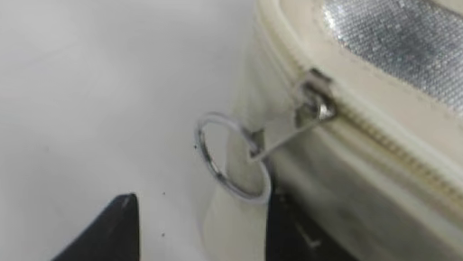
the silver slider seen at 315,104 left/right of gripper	Right.
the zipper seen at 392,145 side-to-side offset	0.037 m to the right.
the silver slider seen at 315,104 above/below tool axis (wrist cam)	0.041 m up.
